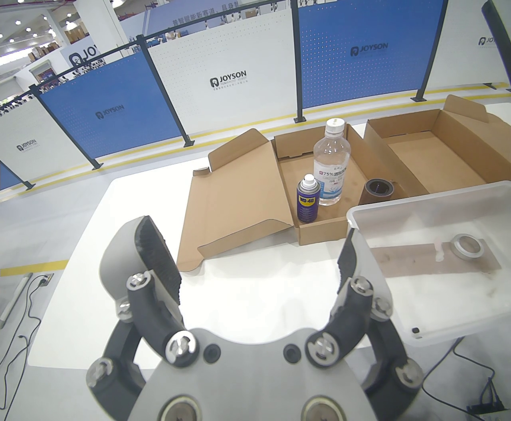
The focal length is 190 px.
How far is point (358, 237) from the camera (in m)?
0.109
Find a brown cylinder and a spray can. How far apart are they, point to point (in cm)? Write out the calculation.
Brown cylinder: at (377, 190), depth ≈ 37.2 cm
Spray can: at (307, 190), depth ≈ 35.3 cm
Offset across the image ≈ 14.4 cm
Depth offset = 37.2 - 35.3 = 1.9 cm
Straight-line distance = sqrt(offset across the image^2 + depth offset^2) = sqrt(14.4^2 + 1.9^2) = 14.5 cm
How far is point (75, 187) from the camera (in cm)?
250.9
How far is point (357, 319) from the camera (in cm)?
6.9
